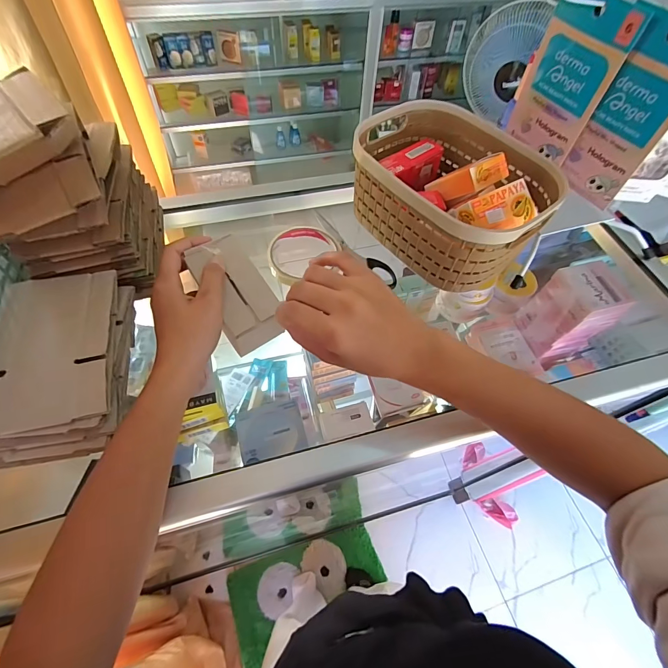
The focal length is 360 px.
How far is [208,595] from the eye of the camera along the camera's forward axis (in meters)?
1.077

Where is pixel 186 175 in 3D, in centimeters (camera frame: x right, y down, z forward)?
(-73.9, -79.7, 181.2)

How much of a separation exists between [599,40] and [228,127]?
1.649 m

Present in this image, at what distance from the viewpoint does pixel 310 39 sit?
145.0cm

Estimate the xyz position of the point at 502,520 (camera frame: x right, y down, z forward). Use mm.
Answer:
(556, 617, 1196)

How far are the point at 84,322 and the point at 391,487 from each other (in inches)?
45.13

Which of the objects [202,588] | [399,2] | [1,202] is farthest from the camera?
[399,2]

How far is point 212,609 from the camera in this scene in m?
1.067

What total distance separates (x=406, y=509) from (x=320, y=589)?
0.363 meters

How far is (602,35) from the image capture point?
11.55 inches

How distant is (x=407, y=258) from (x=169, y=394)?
0.283 metres

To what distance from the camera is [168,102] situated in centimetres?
157.9

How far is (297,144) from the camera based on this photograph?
1758 millimetres

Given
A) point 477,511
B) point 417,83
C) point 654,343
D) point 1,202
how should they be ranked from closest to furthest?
1. point 1,202
2. point 654,343
3. point 477,511
4. point 417,83

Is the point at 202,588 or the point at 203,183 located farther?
the point at 203,183

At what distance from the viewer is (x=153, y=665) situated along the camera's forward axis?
619mm

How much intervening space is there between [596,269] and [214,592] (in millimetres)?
1269

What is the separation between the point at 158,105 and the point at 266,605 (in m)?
1.960

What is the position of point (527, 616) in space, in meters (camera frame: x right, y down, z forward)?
(0.628, 0.918, 1.175)

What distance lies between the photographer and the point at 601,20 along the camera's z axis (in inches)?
11.47

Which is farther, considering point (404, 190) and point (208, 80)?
point (208, 80)

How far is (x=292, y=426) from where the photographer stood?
1.445ft

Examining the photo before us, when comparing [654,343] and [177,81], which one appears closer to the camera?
[654,343]
